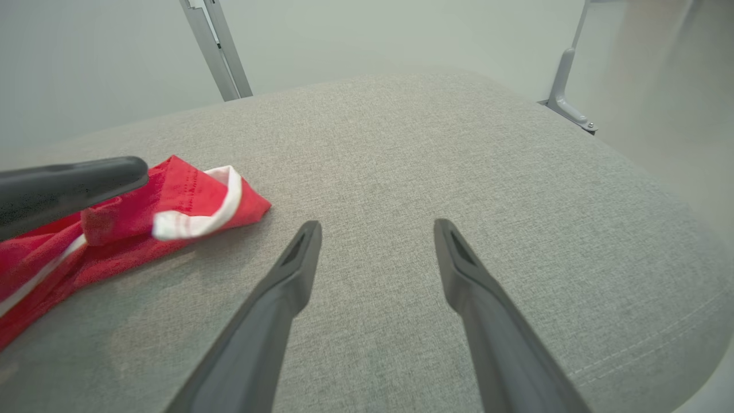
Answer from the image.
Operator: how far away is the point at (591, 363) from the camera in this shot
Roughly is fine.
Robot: 15cm.
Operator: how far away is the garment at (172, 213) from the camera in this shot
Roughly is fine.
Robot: 17cm.
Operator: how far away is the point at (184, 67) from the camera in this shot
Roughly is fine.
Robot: 66cm.
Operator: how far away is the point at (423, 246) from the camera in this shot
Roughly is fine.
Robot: 20cm.
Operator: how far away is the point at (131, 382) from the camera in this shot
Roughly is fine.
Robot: 15cm.
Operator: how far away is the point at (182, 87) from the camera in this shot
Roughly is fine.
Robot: 68cm.
